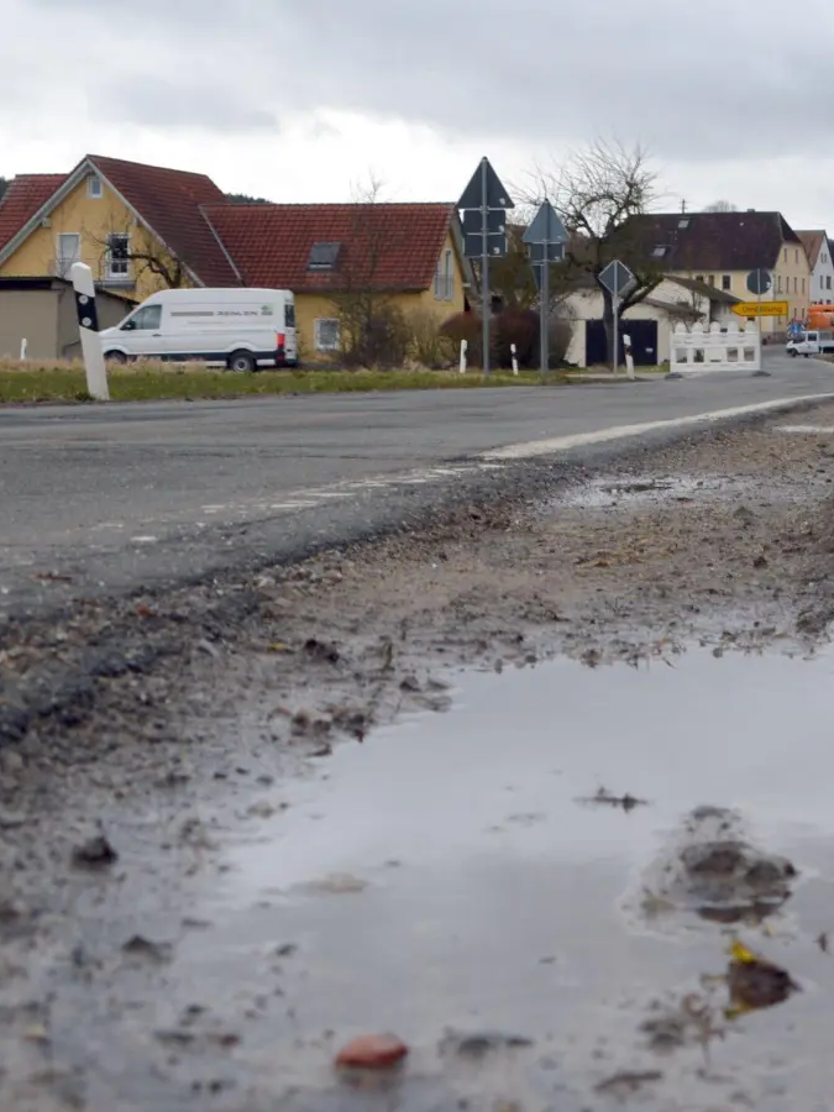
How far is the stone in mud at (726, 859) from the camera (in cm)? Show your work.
Edge pixels: (645, 876), (797, 876)
Real size ≈ 24.0 cm
Size in pixels = 797 - 645 = 152 px
Focal length ≈ 1940 px
Distance from the camera = focal length · real size / size in pixels = 1940 · 24.0 / 152 = 306.3 cm
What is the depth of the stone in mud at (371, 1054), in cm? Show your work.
Edge pixels: (334, 1055), (408, 1049)
Real size ≈ 8.7 cm
Size in pixels = √((408 - 334)² + (1055 - 1049)²) = 74 px
Distance from the camera = focal length · real size / size in pixels = 1940 · 8.7 / 74 = 228.1 cm
